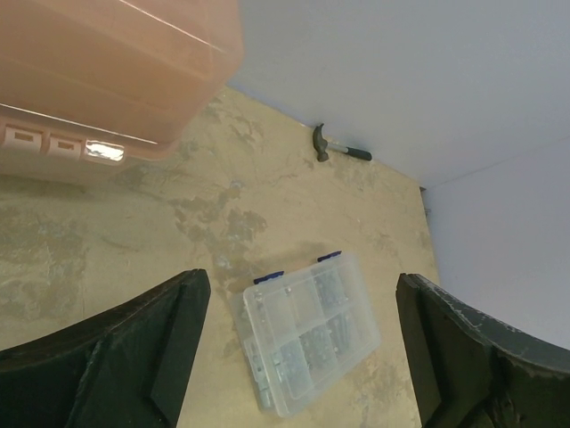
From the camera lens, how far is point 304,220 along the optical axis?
54.8cm

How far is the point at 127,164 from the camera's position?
11.36 inches

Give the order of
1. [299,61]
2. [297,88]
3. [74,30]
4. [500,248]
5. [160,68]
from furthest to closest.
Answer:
1. [500,248]
2. [297,88]
3. [299,61]
4. [160,68]
5. [74,30]

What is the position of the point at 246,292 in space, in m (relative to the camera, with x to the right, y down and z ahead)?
(-0.038, 0.080, 0.392)

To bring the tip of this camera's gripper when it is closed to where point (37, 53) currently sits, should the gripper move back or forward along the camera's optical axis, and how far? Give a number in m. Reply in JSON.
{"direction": "forward", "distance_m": 0.038}

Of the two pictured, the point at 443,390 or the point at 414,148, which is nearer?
the point at 443,390

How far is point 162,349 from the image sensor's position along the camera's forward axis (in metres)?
0.108

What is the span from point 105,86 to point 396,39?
376 mm

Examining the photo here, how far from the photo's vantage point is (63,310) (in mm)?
310

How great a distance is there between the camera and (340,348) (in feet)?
1.494

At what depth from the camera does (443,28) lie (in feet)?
1.477

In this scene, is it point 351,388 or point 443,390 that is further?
point 351,388

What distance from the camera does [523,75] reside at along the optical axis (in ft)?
1.782

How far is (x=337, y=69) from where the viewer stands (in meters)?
0.512

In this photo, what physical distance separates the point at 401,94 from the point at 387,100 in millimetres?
23

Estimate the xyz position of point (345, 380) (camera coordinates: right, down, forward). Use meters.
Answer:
(0.082, 0.224, 0.508)

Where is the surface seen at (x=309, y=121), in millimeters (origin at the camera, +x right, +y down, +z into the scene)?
(41, -150, 624)

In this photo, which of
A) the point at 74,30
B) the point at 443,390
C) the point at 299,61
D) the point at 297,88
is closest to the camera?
the point at 443,390

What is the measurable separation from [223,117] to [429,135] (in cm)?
40.4

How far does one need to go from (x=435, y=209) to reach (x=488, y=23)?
535 millimetres

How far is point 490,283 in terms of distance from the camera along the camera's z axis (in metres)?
0.786

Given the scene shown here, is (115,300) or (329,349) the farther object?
(329,349)

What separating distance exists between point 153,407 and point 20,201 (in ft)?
0.903

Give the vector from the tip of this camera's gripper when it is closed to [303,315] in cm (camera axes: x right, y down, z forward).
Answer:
(1.5, 8.8, 28.2)

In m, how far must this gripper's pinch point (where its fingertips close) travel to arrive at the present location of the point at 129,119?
0.161

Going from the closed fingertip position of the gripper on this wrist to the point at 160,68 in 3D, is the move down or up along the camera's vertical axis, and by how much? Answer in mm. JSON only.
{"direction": "up", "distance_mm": 101}

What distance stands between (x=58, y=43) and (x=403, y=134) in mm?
602
